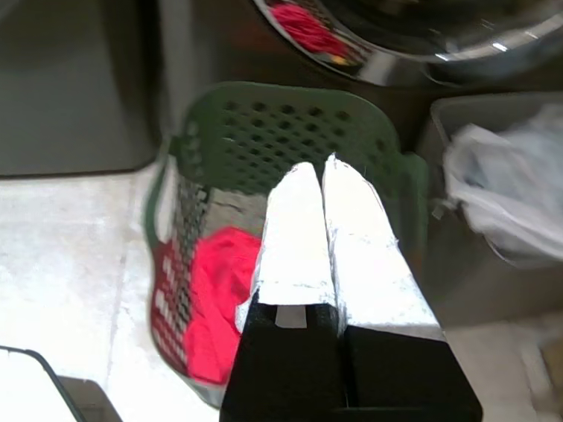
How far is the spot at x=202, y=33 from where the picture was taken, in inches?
That's 23.5 in.
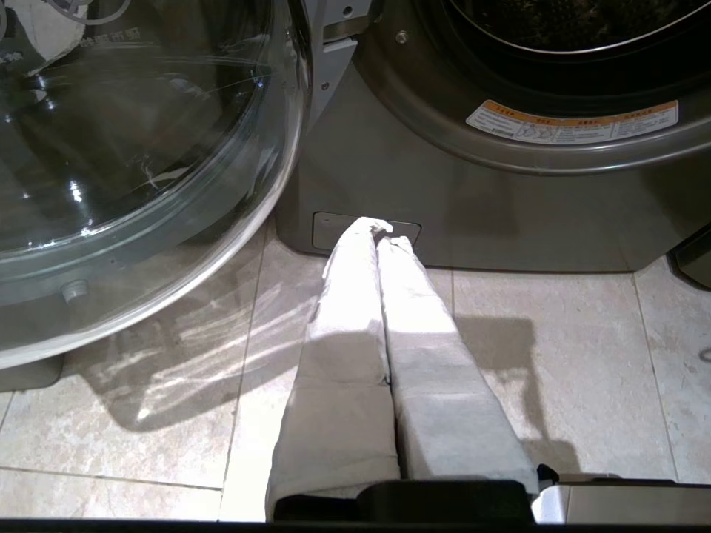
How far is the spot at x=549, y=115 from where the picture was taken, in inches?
That's 22.4 in.
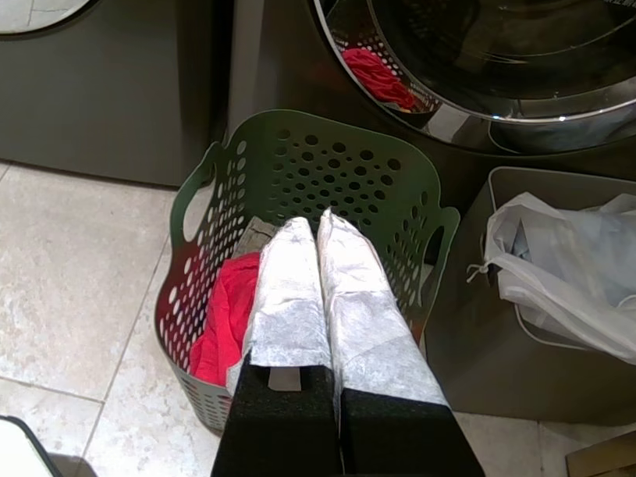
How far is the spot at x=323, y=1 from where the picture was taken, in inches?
That's 22.7 in.
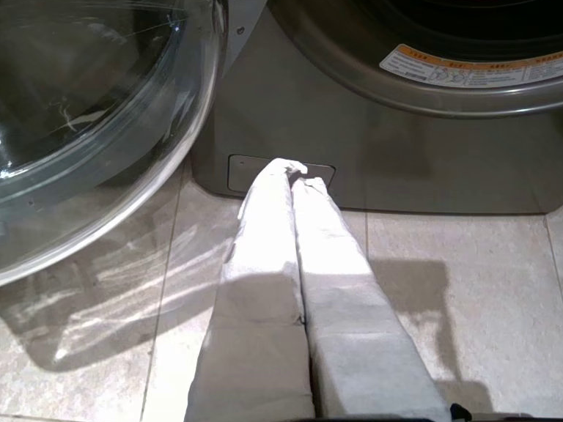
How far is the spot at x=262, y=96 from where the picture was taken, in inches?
That's 23.2 in.
